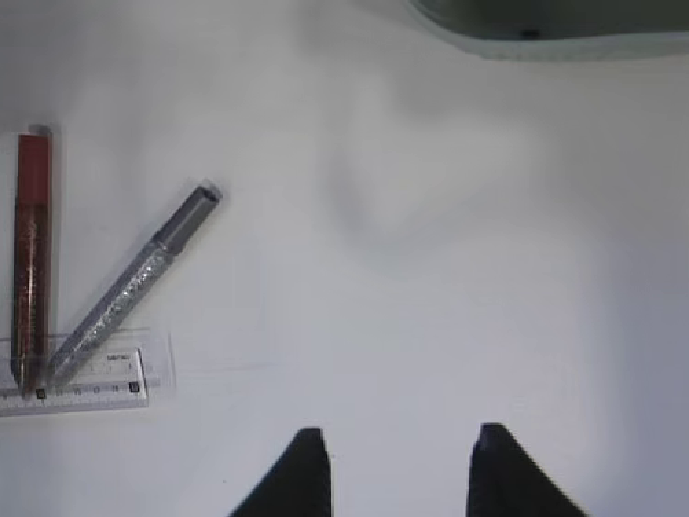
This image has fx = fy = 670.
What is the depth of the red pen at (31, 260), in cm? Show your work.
Real size ~ 12.6 cm
Endpoints: (28, 395), (35, 135)
Apparent size = sqrt((35 - 28)**2 + (395 - 135)**2) = 260 px
Depth = focal length * real size / apparent size = 670 * 12.6 / 260 = 32.5 cm
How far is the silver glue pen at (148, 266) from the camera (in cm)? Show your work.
Real size ~ 12.9 cm
Endpoints: (48, 384), (215, 188)
Apparent size = sqrt((215 - 48)**2 + (384 - 188)**2) = 257 px
Depth = focal length * real size / apparent size = 670 * 12.9 / 257 = 33.6 cm
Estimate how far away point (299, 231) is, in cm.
31.3
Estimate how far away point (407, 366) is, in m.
0.315
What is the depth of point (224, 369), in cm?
33.1
